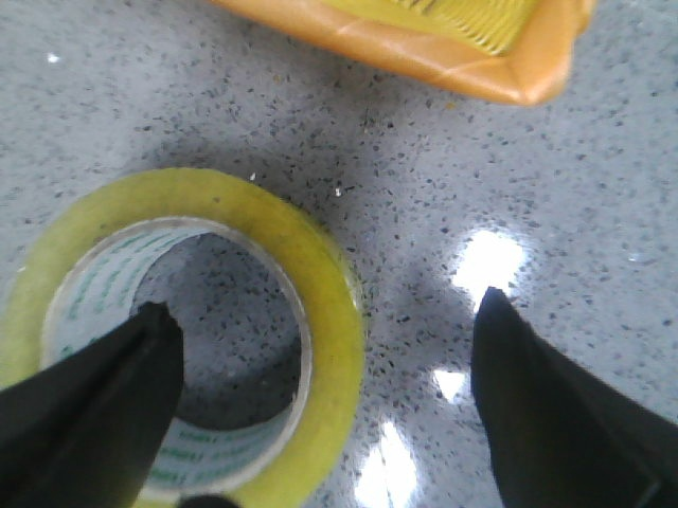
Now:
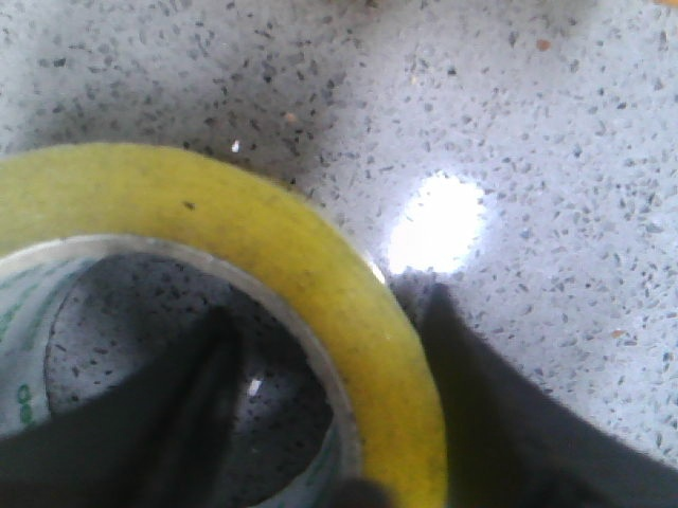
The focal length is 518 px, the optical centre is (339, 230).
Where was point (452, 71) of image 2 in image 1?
[391, 125]
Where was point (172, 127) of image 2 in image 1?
[213, 165]
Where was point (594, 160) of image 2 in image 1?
[489, 179]
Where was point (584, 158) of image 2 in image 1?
[481, 178]
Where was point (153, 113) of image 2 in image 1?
[202, 157]
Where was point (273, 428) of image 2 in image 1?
[277, 364]
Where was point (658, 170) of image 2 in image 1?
[534, 185]
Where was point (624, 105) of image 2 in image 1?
[506, 142]
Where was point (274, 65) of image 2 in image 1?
[278, 125]
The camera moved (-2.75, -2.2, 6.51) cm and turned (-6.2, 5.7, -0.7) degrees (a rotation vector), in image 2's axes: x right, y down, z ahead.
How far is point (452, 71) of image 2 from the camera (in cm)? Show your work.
Match in image 1: (391, 125)
Lens distortion: small
With the camera's turn undone = (391, 125) rotated by (6.2, -5.7, 0.7) degrees = (342, 66)
Disparity in x = 342 − 452 = -110 px
Pixels from centre = 342 − 339 = 3 px
Depth = (focal length × move right − pixels from centre × move ahead) / disparity = (518 × (-2.75) − 3 × 6.51) / (-110) = (-1424.5 − 19.53) / (-110) = -1444.03 / (-110) = 13.1 cm
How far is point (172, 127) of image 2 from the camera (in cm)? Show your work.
Match in image 1: (213, 165)
Lens distortion: small
With the camera's turn undone = (213, 165) rotated by (6.2, -5.7, 0.7) degrees = (155, 102)
Disparity in y = 102 − 127 = -25 px
Pixels from centre = 102 − 230 = -128 px
Depth = (focal length × move down − pixels from centre × move ahead) / disparity = (518 × (-2.2) − (-128) × 6.51) / (-25) = (-1139.6 − (-833.28)) / (-25) = -306.32 / (-25) = 12.3 cm
